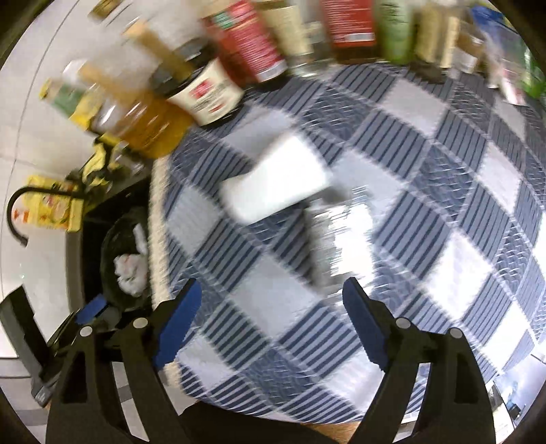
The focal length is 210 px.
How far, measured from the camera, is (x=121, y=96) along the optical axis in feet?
0.589

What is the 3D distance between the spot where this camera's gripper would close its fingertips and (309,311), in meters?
0.082

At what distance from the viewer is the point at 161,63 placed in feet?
0.495

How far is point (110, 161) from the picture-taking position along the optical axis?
0.360m

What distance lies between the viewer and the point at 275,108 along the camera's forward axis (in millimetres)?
246

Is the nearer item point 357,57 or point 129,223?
point 357,57

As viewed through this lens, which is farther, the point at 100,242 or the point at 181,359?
the point at 100,242

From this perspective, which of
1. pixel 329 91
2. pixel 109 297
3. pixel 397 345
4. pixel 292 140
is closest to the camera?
pixel 397 345

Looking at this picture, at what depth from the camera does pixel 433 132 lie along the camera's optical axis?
0.169 metres

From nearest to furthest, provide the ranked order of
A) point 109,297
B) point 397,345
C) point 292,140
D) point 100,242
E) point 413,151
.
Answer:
point 397,345 → point 292,140 → point 413,151 → point 109,297 → point 100,242

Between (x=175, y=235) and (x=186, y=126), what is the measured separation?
0.173 metres

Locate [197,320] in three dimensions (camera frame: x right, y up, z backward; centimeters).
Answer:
(-9.1, -11.7, -23.9)

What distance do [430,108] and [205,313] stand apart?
1.249ft

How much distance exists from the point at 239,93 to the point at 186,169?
0.131 metres

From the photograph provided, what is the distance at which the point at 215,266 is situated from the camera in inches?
9.37

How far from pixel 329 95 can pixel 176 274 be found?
308 mm

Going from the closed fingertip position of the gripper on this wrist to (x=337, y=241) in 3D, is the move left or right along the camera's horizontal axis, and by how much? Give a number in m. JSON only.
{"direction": "right", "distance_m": 0.056}

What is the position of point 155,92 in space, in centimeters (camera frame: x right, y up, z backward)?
(-13.7, 16.4, -18.9)

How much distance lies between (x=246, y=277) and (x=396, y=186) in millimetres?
183

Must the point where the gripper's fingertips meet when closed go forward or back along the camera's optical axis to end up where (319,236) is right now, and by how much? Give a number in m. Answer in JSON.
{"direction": "forward", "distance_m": 0.040}

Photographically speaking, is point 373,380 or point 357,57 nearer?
point 373,380

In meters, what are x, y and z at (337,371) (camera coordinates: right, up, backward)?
(0.070, -0.144, -0.169)

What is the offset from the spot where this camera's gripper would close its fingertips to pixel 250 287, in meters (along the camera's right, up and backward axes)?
(-0.020, -0.026, -0.087)

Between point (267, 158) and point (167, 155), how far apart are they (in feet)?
0.759

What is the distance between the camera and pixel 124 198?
0.393 m

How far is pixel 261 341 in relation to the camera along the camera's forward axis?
0.662ft

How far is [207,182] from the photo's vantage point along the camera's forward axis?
0.847 ft
